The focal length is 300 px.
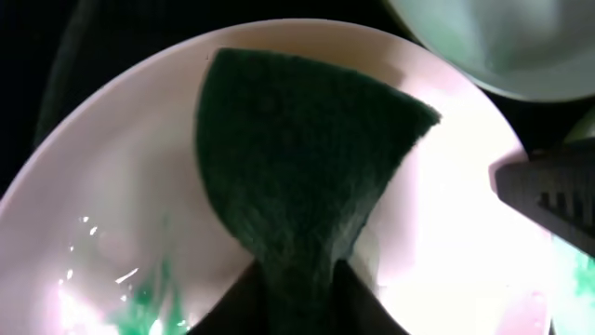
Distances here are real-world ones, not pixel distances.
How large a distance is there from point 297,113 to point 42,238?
0.077 meters

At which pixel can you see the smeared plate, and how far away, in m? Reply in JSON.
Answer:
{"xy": [102, 186], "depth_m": 0.088}

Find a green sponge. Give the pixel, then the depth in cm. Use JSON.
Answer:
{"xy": [307, 159], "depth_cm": 8.1}

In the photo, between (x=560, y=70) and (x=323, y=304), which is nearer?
(x=323, y=304)

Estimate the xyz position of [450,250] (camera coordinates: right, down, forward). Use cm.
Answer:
(6.2, 3.4, 12.4)

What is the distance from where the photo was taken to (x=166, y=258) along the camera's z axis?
0.320 ft

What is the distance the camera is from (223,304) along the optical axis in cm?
6.4

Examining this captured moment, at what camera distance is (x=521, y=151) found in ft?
0.353

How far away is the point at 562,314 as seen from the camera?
0.463ft

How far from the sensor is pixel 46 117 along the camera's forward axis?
89 millimetres

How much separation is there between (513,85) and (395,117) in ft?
0.223

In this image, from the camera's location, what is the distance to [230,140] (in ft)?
0.279

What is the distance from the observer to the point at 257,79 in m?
0.082

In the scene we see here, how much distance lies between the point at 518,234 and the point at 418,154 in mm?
52

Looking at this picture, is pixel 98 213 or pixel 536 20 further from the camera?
pixel 536 20

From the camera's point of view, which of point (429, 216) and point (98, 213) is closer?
point (98, 213)

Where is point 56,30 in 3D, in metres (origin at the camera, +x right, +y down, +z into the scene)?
(-0.072, -0.041, 0.088)

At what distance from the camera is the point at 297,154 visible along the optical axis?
0.081 metres

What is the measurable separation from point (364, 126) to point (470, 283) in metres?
0.090
